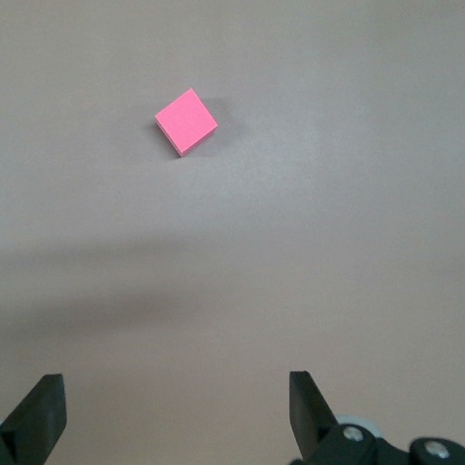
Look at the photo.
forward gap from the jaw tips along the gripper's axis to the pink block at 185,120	34.8 cm.
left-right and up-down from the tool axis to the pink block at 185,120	1.0 cm to the left, 17.1 cm up.
